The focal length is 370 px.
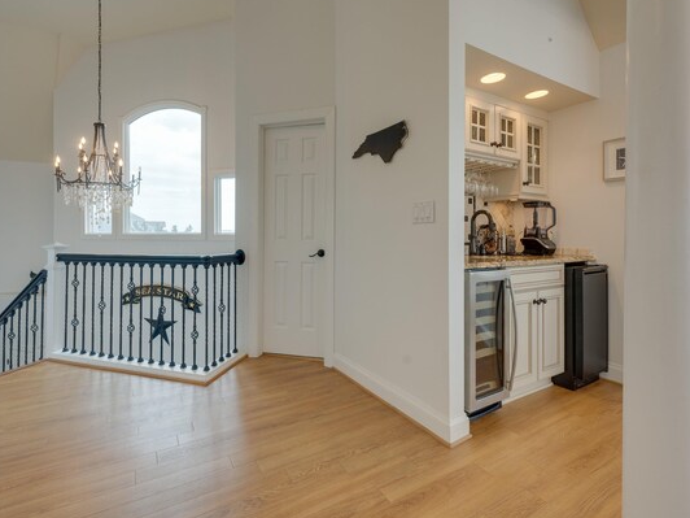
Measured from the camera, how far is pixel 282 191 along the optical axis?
340 centimetres

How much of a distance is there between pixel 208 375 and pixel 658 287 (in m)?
2.68

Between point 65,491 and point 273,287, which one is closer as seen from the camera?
point 65,491

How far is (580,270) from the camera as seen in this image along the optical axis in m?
2.83

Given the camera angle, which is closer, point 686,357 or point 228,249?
point 686,357

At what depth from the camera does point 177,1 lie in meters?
4.60

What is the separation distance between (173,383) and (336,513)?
1.77 meters

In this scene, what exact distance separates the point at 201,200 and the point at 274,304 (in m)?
2.61

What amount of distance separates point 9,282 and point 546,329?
287 inches

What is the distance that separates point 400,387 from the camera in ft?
7.85

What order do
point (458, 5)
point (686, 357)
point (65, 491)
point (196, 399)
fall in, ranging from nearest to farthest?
point (686, 357)
point (65, 491)
point (458, 5)
point (196, 399)

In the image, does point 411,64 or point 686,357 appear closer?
point 686,357

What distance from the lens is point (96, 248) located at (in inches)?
219

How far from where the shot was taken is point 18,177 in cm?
551

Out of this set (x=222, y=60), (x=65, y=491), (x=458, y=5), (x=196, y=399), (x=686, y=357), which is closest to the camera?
(x=686, y=357)

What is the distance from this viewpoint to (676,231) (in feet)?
3.48

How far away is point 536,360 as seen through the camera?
8.80ft

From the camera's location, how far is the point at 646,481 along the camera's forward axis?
1120 mm

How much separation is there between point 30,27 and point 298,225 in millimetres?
5044

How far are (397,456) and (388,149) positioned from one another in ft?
5.77

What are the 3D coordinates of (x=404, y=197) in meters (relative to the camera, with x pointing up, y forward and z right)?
(0.38, 2.33, 0.35)

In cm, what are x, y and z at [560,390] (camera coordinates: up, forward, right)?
(-94, 280, 153)

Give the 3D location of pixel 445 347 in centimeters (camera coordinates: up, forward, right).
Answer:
(-47, 205, 53)
